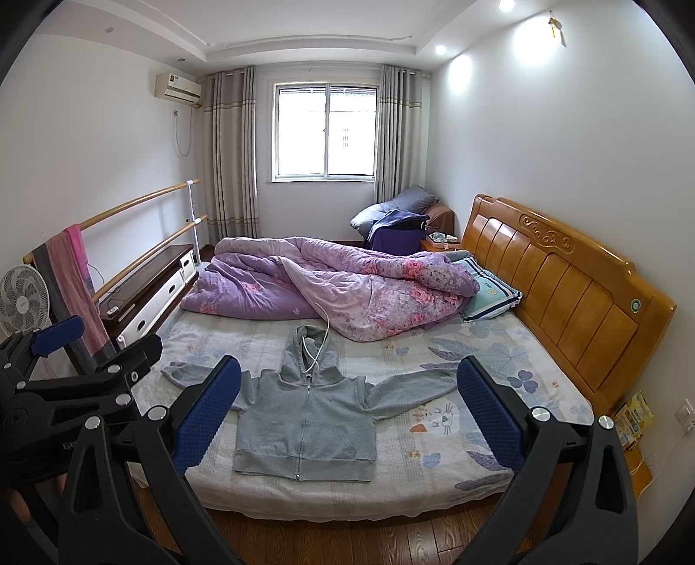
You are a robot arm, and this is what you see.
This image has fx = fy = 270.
**How far away does point (373, 59) sit from the point where this was shot?**
2.4 metres.

**How far does the camera sit from point (253, 179)?**
3.1 metres.

**In terms of depth, which comes first from the camera: point (143, 174) or point (433, 190)?**
Point (143, 174).

**Tell me the distance between point (381, 291) and point (433, 190).**
2.4 metres.

**Point (373, 59) from point (284, 147), distance?**
1.6 metres.

**Which is at less depth: point (454, 181) or point (284, 147)?**
Point (454, 181).

**Determine whether point (381, 291) is positioned at a distance of less than 0.8 metres from the camera.**
No.

